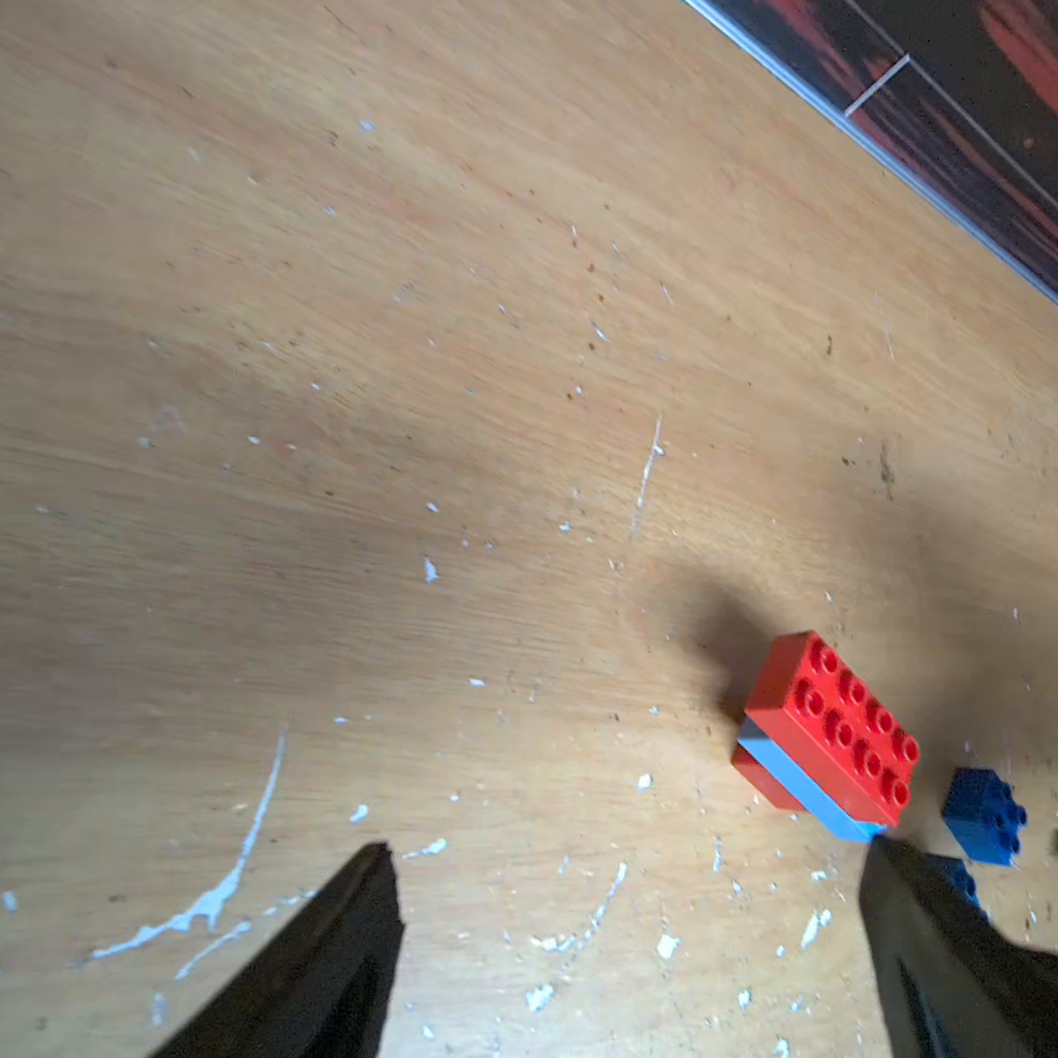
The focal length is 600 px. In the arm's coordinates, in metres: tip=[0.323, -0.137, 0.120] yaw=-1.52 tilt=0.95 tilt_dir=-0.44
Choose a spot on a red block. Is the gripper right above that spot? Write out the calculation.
Red block: pixel (818, 711)
Spot straight below the gripper: (417, 812)
Error right in the image ≈ 0.113 m
Error up in the image ≈ 0.028 m
Image right, in the arm's axes = (cos(yaw), sin(yaw)) = (cos(-1.52), sin(-1.52)) = (0.051, -0.999)
Image up, in the arm's axes = (-sin(yaw), cos(yaw)) = (0.999, 0.051)
Move = error right × image right + error up × image up = 0.113 × (0.051, -0.999) + 0.028 × (0.999, 0.051) = (0.034, -0.111) m
Target = tip + move = (0.323, -0.137) + (0.034, -0.111) = (0.357, -0.248) m
Length of the move = √(0.034² + (-0.111)²) = 0.116 m
Lined up (within 0.02 m)? 0.116 ≥ 0.02, so no
